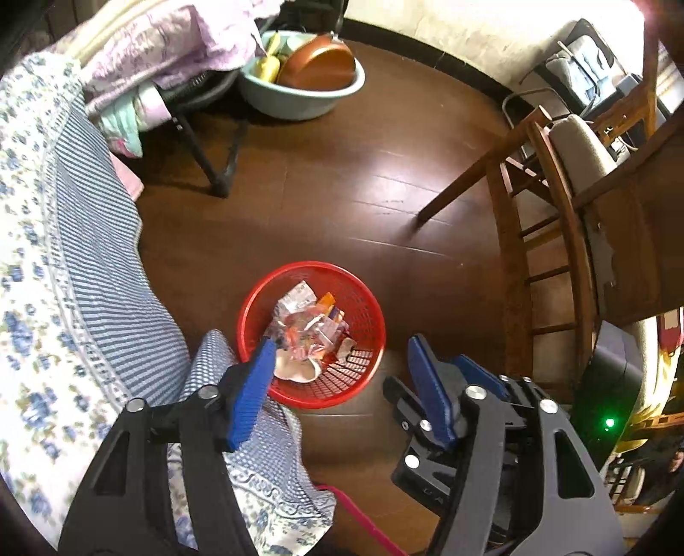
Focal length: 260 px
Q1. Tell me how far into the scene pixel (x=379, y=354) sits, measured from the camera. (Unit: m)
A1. roughly 0.370 m

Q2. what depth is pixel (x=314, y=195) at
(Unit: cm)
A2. roughly 62.1 cm

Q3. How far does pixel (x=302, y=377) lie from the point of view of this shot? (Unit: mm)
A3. roughly 395 mm

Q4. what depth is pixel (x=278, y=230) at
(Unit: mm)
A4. roughly 573 mm

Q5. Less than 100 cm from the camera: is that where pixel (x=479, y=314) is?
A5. yes

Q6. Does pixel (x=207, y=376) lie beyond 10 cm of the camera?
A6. yes

